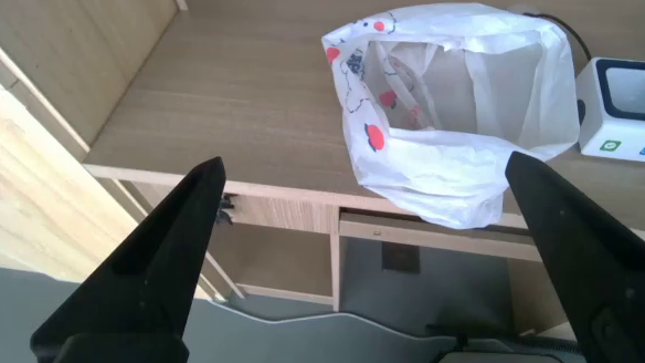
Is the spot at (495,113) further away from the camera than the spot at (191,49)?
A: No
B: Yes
A
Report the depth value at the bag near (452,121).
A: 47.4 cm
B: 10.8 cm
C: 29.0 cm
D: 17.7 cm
A
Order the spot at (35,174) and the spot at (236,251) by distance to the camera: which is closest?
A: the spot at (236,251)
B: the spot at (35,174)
B
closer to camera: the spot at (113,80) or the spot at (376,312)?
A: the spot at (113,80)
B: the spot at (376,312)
A
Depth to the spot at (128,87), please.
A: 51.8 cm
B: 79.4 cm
A
